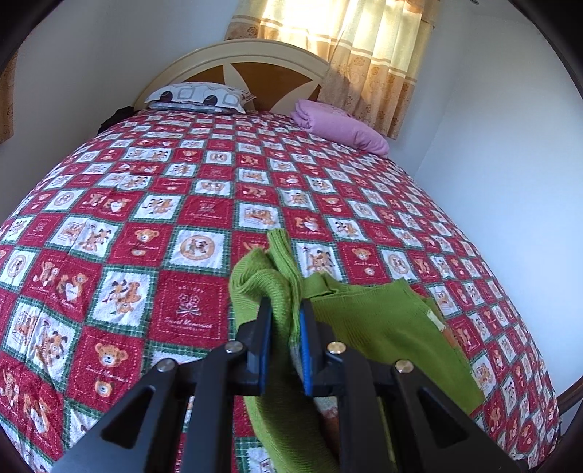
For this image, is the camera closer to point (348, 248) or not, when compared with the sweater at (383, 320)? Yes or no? no
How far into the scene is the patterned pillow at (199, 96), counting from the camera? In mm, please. Roughly 954 mm from the viewpoint.
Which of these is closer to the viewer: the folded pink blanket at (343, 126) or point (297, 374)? Point (297, 374) is closest.
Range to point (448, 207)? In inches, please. Estimated at 61.9 in.
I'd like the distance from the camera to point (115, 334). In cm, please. Around 18.5 cm.
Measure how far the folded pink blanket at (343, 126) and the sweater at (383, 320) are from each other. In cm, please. I'd say 111.7 cm.
